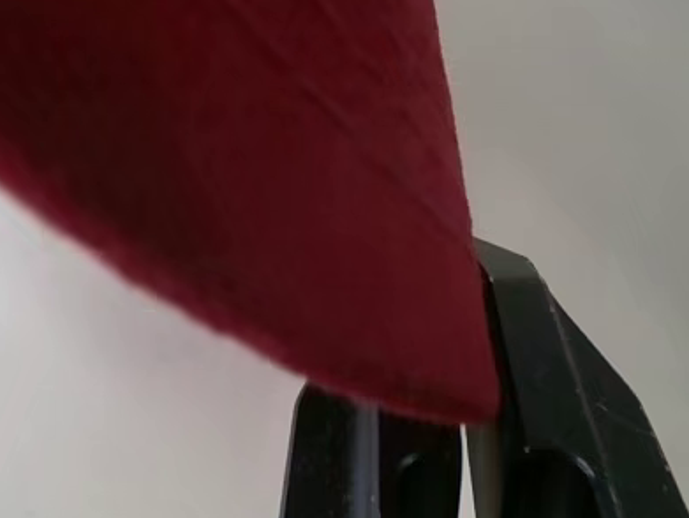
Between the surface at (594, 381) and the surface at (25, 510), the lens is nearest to the surface at (594, 381).
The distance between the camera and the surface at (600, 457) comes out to 6.0 cm.
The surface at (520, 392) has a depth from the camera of 6.4 cm.
